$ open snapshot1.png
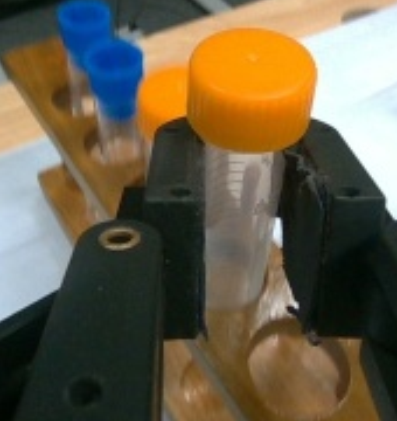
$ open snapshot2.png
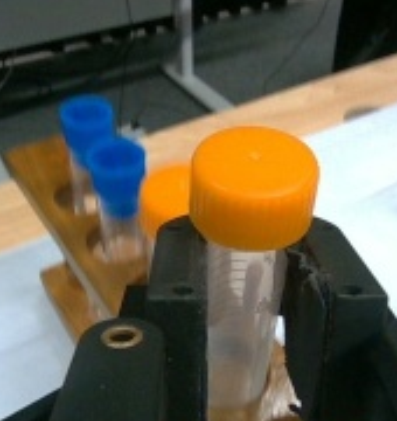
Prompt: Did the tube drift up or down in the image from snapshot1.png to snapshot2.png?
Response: down

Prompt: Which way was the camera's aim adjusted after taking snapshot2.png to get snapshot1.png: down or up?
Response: down

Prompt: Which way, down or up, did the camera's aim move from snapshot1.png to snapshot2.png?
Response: up

